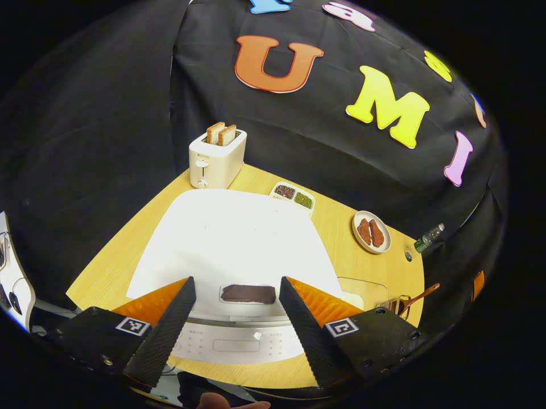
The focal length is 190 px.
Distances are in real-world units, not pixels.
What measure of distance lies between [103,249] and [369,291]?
0.707 metres

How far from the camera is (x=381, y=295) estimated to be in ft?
1.333

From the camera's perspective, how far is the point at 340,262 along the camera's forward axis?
46.7 centimetres

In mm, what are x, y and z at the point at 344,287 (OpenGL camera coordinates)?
(195, -238, -400)

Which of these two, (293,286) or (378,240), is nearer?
(293,286)

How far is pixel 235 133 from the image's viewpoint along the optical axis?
1.716ft

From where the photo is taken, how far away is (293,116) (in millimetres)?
590

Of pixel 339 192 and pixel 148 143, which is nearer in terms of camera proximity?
pixel 148 143

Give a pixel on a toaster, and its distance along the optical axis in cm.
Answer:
(215, 155), 41.8 cm

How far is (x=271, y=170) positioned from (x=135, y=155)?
58.3 centimetres

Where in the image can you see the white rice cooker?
[234, 238]

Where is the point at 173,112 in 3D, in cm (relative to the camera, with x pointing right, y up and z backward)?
(-39.6, 44.5, -58.3)

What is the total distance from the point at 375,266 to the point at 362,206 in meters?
0.379

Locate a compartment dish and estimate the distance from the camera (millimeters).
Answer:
(294, 196), 604 millimeters

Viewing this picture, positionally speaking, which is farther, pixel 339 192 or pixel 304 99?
pixel 339 192

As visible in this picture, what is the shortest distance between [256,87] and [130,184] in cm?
69.1

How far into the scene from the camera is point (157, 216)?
0.397m

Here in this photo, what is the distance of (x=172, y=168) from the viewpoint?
779 mm

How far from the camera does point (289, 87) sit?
1.706 ft

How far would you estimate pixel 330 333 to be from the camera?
6.5 centimetres
